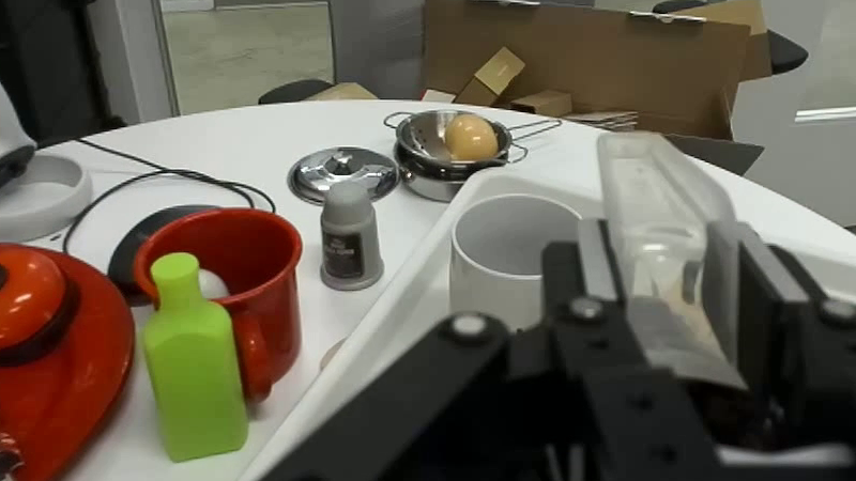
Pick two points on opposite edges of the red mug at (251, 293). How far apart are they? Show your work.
True size: about 10.6 cm
Edge pixels: (180, 219), (299, 343)
Size in the image = sqrt((299 - 180)^2 + (343 - 219)^2) = 172 px
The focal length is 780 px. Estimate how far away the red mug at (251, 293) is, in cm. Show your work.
Distance from the camera = focal length * true size / size in the image = 780 * 10.6 / 172 = 48.1 cm
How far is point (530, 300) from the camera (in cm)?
43.0
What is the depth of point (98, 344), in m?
0.487
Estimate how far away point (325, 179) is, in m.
0.678
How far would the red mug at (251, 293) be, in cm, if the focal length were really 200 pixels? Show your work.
Distance from the camera = focal length * true size / size in the image = 200 * 10.6 / 172 = 12.3 cm
